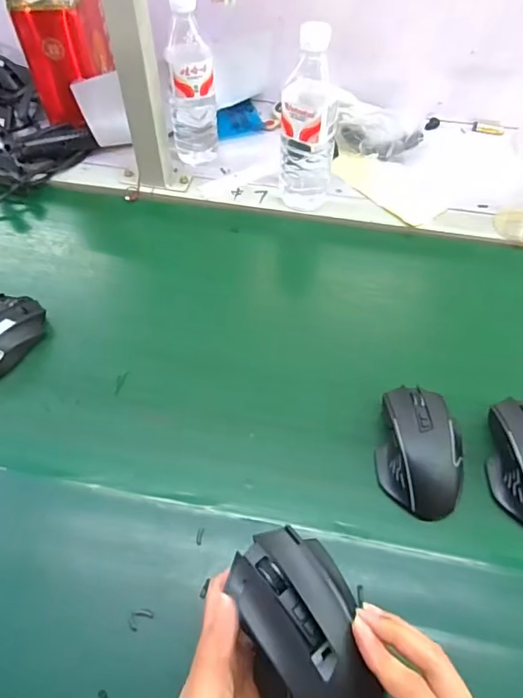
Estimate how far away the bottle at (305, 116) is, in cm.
63.8
